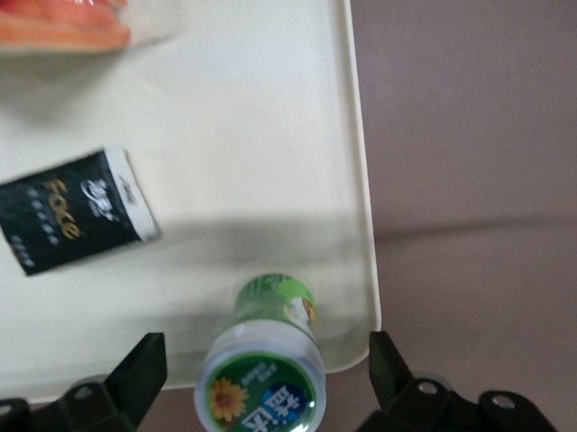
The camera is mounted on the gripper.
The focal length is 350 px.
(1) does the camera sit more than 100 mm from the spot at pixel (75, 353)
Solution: Yep.
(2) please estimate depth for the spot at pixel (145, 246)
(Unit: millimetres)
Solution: About 216 mm.
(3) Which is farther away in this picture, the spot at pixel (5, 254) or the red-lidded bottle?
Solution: Not in the image.
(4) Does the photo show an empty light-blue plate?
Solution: Nope.
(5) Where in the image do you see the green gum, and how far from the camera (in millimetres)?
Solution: (264, 361), 135 mm
